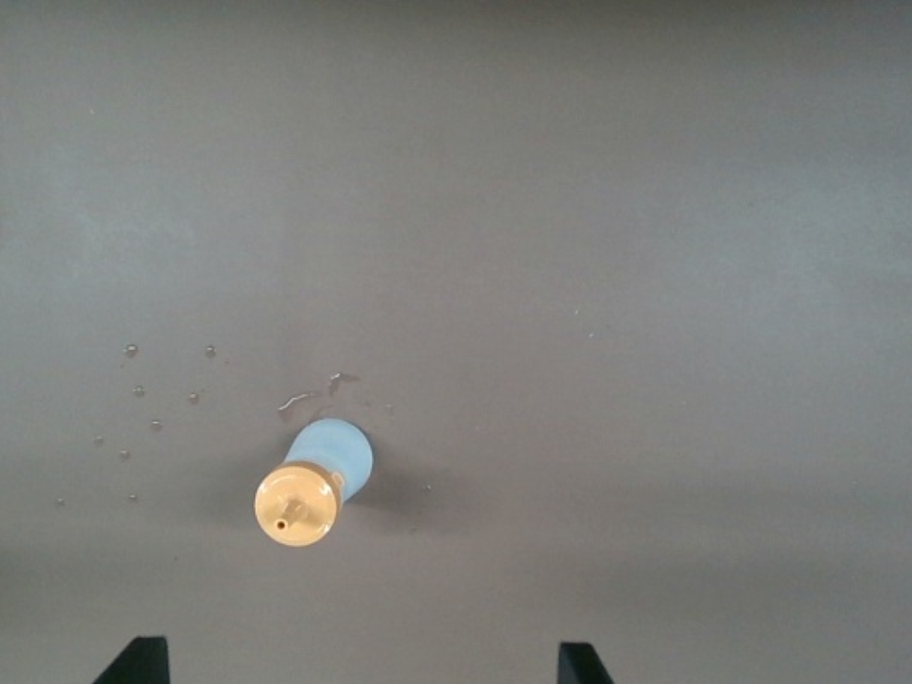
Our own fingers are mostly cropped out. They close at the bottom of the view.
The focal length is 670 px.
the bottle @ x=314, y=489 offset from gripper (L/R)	4.9cm to the left
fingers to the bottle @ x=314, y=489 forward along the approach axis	25.9cm
